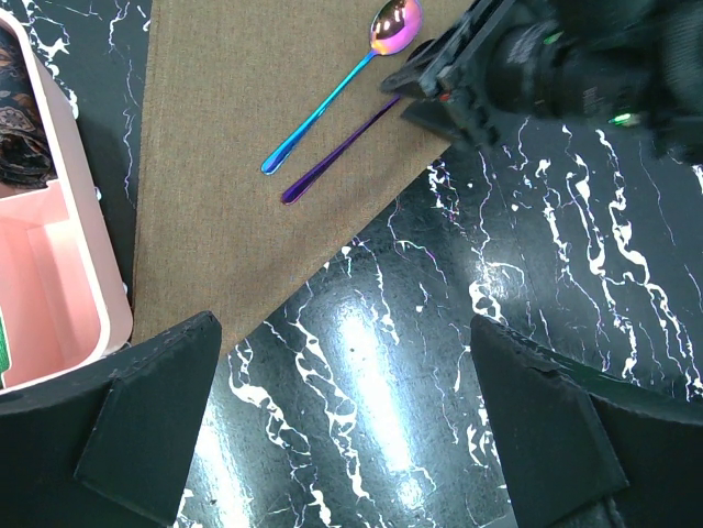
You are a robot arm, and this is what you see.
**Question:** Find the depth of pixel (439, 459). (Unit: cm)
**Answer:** It's 36.7 cm away.

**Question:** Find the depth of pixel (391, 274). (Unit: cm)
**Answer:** It's 37.7 cm away.

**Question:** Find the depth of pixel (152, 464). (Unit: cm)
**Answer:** It's 9.6 cm away.

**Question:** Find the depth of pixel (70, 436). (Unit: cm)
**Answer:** It's 6.7 cm away.

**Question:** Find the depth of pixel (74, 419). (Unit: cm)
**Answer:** It's 6.8 cm away.

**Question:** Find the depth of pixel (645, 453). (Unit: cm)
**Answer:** It's 6.4 cm away.

